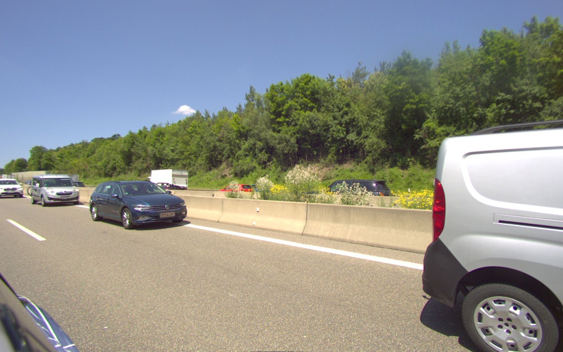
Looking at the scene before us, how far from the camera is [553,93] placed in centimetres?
2764

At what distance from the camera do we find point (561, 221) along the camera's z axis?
205cm

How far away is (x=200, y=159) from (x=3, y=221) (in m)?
51.6

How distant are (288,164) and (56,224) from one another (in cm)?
3815

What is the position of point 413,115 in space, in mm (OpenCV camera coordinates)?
(16025, -6813, 34296)

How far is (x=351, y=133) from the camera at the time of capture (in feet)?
128

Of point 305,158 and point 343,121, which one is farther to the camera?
point 305,158

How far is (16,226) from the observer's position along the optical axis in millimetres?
9541

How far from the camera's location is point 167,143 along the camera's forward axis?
7085 centimetres

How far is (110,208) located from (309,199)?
21.1 ft

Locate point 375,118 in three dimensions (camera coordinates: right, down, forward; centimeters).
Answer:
(1336, -750, 3981)

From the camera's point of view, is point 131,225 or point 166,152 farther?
point 166,152

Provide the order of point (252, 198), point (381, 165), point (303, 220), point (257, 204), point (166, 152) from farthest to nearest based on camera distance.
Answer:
point (166, 152) → point (381, 165) → point (252, 198) → point (257, 204) → point (303, 220)

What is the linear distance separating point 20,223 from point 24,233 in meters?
3.12

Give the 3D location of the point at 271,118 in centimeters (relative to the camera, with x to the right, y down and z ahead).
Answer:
(-98, -892, 4763)

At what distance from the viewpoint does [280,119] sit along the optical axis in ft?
161

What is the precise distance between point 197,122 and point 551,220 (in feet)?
257

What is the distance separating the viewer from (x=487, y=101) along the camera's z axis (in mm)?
33178

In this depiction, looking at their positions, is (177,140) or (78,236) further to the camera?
(177,140)

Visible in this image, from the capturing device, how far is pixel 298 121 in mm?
42695

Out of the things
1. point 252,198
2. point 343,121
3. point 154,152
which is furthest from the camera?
point 154,152

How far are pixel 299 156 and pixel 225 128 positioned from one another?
52.1ft

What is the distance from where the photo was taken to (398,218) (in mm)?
6047
